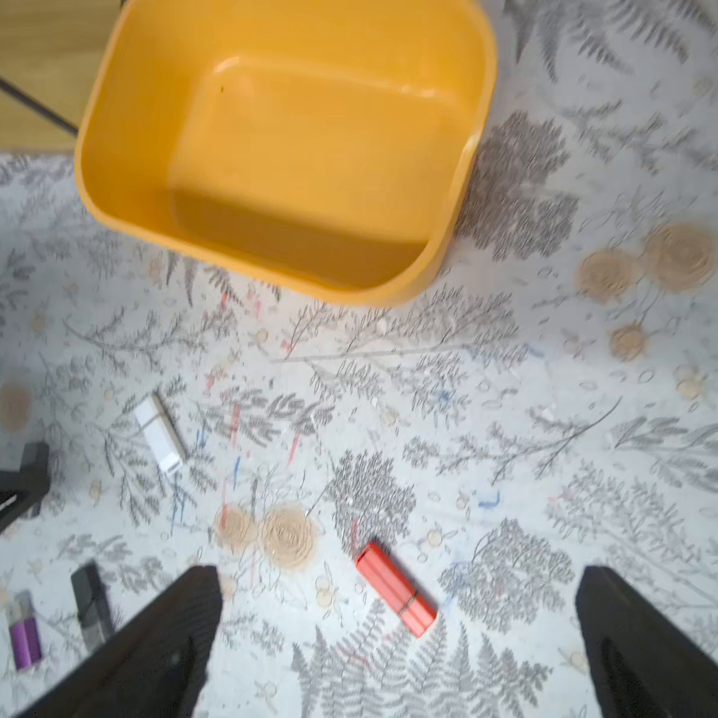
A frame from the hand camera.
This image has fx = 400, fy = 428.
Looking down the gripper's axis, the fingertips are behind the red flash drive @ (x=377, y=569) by 10.3 cm.
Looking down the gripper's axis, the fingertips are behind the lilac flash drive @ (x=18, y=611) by 13.2 cm.
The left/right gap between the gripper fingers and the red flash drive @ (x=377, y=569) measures 1.4 cm to the left.
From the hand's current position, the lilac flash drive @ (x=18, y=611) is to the left.
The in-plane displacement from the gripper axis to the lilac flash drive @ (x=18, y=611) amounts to 29.6 cm to the left and 21.5 cm down.
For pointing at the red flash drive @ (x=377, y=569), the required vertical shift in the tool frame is down.
